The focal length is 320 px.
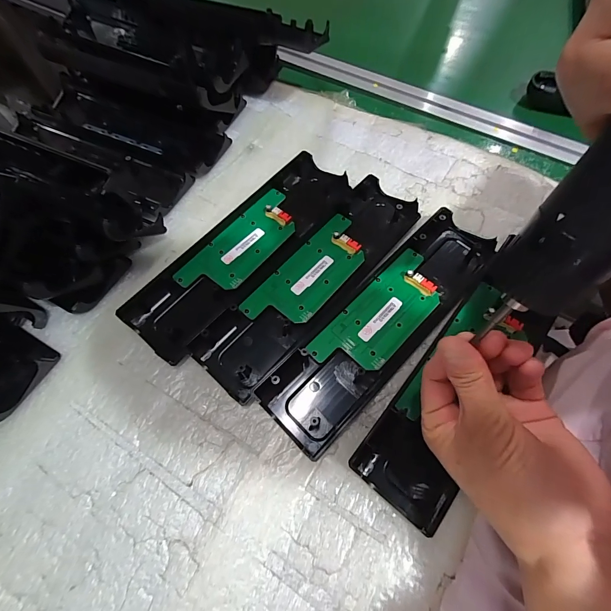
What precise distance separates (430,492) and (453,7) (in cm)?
113.8

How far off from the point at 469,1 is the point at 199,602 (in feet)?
3.296

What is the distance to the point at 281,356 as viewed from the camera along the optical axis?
26.7cm

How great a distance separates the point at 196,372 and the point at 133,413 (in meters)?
0.056

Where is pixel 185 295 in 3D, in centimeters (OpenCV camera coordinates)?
(-10.9, -0.9, 29.1)

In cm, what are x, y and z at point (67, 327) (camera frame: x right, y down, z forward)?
(-21.3, 2.0, 28.7)

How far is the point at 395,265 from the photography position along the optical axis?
0.294 m

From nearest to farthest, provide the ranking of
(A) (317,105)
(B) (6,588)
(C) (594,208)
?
(C) (594,208) < (B) (6,588) < (A) (317,105)

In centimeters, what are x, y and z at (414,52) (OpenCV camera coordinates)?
(31.8, -73.7, 93.6)

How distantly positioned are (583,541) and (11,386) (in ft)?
1.244

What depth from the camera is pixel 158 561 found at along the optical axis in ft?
0.697

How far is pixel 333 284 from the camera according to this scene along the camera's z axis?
288 mm

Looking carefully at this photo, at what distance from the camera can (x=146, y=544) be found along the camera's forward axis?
0.708ft

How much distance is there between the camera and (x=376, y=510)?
22.3 cm

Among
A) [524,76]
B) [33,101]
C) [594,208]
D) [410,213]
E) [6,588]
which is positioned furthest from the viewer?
[33,101]

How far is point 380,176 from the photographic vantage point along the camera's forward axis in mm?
358

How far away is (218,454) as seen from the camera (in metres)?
0.240

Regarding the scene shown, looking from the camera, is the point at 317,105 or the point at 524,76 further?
the point at 524,76

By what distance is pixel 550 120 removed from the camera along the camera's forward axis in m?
0.403

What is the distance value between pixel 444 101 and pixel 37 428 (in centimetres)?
55.7

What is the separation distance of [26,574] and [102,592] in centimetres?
5.5

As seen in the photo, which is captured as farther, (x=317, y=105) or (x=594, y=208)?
(x=317, y=105)

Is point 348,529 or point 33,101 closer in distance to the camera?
point 348,529
